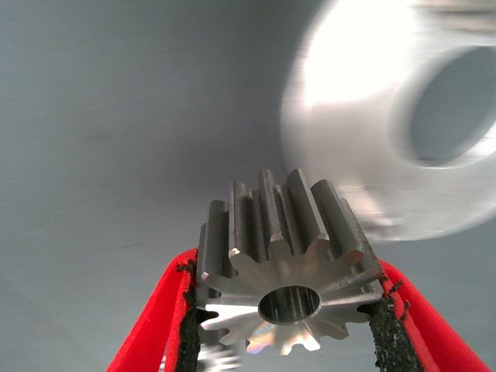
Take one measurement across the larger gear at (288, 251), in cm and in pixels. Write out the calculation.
Actual span ≈ 4.8 cm
Edge pixels: (287, 181), (291, 350)
Span in the image = √((291 − 287)² + (350 − 181)²) = 169 px
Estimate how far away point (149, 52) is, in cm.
10.4
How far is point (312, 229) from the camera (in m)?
0.069
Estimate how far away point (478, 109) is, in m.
0.131
